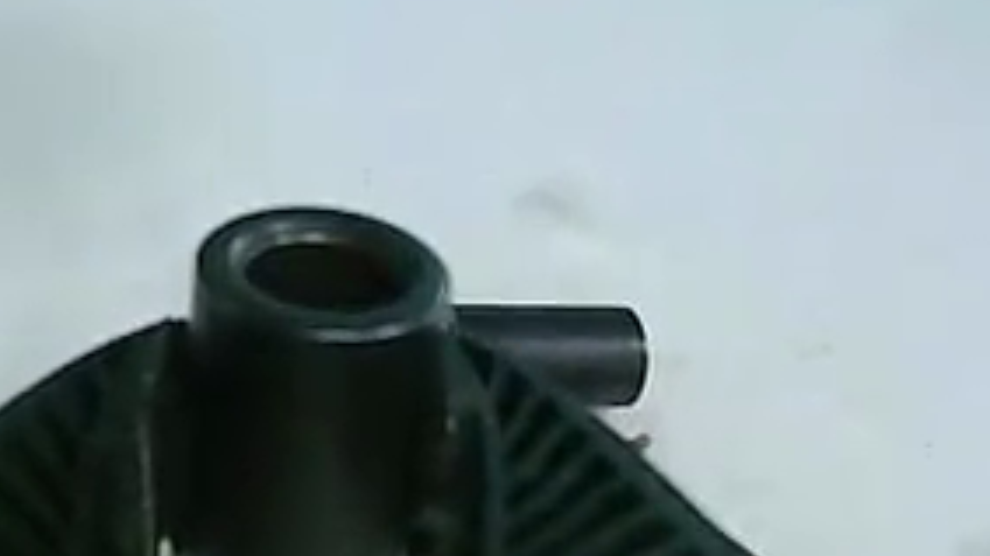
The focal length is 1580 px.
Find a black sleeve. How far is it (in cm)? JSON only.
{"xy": [313, 466], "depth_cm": 11.2}
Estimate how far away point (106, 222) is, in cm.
29.6
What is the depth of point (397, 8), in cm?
36.9
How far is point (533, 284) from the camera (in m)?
0.303
